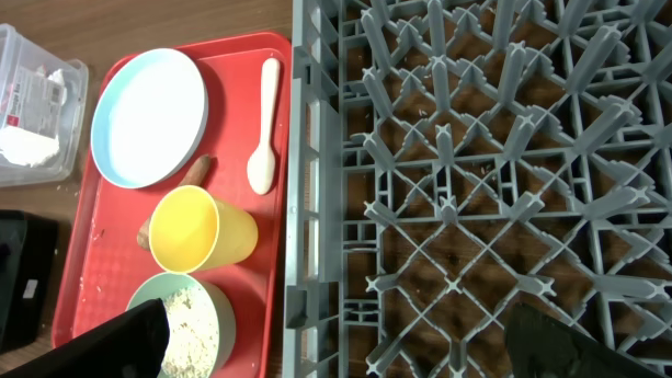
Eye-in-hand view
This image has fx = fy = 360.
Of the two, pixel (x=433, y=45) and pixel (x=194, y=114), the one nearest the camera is pixel (x=433, y=45).
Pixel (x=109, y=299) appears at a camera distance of 16.9 inches.
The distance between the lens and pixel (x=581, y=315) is 9.8 inches.
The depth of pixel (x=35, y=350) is 17.9 inches.
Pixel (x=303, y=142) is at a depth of 10.8 inches.
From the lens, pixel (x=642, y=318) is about 9.9 inches away.
